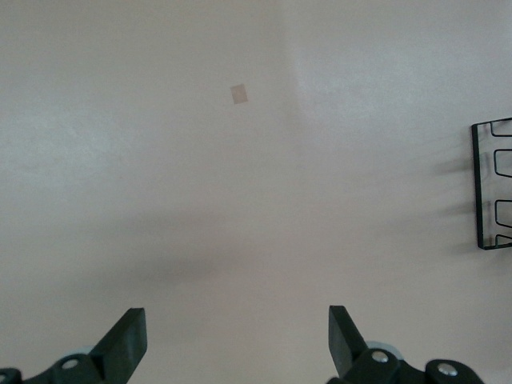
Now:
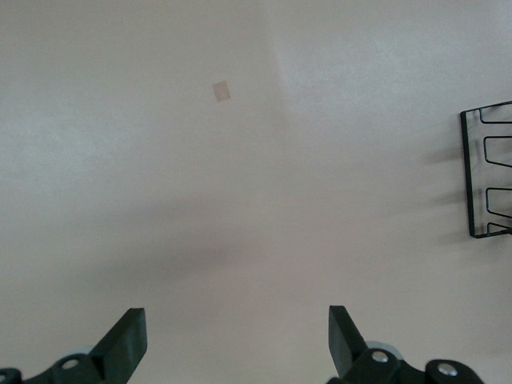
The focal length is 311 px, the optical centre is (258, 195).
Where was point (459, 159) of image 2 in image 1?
[469, 171]
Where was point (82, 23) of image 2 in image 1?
[105, 21]
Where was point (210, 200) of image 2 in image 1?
[222, 201]
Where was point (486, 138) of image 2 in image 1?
[496, 151]
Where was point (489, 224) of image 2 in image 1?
[497, 236]
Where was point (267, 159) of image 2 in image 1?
[281, 163]
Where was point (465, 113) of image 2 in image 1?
[476, 125]
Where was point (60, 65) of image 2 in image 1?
[80, 61]
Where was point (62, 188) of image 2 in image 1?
[73, 183]
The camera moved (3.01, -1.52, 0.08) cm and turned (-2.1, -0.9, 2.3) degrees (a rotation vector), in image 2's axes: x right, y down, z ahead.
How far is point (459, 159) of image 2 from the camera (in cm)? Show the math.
Same point in image 1: (469, 171)
Lens distortion: small
With the camera's turn undone = (469, 171) rotated by (2.1, 0.9, -2.3) degrees = (476, 150)
Shift in x = 476 - 459 = 17 px
Pixels from centre = 476 - 258 = 218 px
Depth = (focal length · move right - pixels from centre · move ahead) / shift = (311 · 3.01 - 218 · 0.08) / 17 = (936.11 - 17.44) / 17 = 918.67 / 17 = 54.0 cm
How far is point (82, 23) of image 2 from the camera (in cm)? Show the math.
Same point in image 1: (105, 21)
Lens distortion: small
With the camera's turn undone = (105, 21) rotated by (2.1, 0.9, -2.3) degrees = (101, 13)
Shift in x = 101 - 82 = 19 px
Pixels from centre = 101 - 258 = -157 px
Depth = (focal length · move right - pixels from centre · move ahead) / shift = (311 · 3.01 - (-157) · 0.08) / 19 = (936.11 - (-12.56)) / 19 = 948.67 / 19 = 49.9 cm
